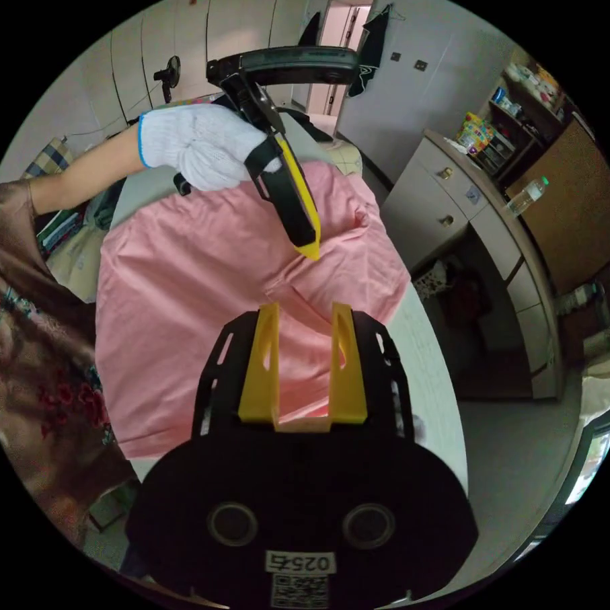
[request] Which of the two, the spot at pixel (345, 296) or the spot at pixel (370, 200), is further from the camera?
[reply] The spot at pixel (370, 200).
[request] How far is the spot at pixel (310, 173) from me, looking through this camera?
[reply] 39 centimeters.
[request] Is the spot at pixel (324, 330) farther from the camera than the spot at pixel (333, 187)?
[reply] Nope.
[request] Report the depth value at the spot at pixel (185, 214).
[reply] 33 centimeters.
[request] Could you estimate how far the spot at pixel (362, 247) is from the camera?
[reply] 34 centimeters.
